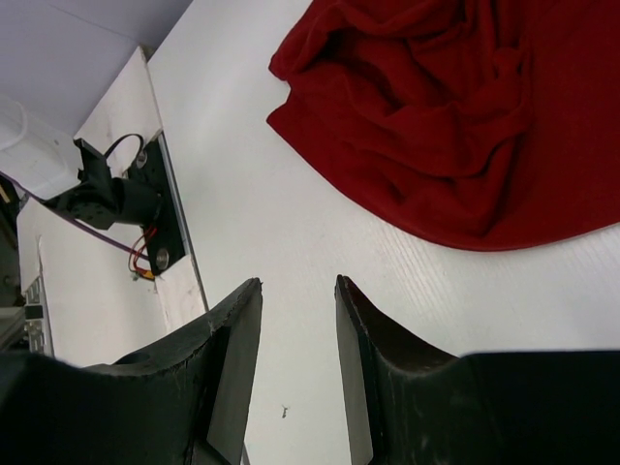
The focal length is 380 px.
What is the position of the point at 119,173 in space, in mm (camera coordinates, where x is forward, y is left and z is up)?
(636, 322, 103)

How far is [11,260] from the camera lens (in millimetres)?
1792

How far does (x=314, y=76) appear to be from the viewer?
36.2cm

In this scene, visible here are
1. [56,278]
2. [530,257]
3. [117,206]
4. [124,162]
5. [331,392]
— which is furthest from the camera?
[56,278]

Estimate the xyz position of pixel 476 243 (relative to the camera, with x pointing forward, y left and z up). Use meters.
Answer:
(0.280, -0.120, -0.006)

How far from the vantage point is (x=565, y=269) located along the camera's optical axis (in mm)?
253

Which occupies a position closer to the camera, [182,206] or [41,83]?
[182,206]

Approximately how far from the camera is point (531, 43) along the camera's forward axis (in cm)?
26.7

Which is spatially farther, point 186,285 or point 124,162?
point 124,162

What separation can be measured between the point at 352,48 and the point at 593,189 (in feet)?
0.727

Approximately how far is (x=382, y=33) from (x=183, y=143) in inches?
13.09

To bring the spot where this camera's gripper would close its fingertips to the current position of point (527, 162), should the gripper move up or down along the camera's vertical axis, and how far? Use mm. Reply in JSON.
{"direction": "up", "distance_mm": 69}

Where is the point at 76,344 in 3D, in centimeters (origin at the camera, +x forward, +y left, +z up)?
(69.2, 43.1, -19.9)

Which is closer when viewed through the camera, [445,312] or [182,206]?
[445,312]

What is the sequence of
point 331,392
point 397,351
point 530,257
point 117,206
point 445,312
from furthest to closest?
point 117,206
point 331,392
point 445,312
point 530,257
point 397,351

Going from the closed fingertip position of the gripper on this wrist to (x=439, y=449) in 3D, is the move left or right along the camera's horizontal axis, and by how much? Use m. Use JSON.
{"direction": "right", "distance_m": 0.018}

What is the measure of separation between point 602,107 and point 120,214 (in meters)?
0.501

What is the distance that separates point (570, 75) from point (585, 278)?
0.135 m

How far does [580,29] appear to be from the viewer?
25.1cm

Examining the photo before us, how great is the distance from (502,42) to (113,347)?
2.128ft

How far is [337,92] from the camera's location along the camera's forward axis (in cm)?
34.6

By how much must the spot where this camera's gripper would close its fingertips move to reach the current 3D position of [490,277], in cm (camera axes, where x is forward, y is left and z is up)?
(13.2, -13.7, -1.2)

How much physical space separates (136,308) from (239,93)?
1.158ft

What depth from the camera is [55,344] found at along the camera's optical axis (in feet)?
2.455

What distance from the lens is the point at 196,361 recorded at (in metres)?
0.071

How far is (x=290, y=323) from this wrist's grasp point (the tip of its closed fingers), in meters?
0.255

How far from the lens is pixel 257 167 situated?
1.452 feet
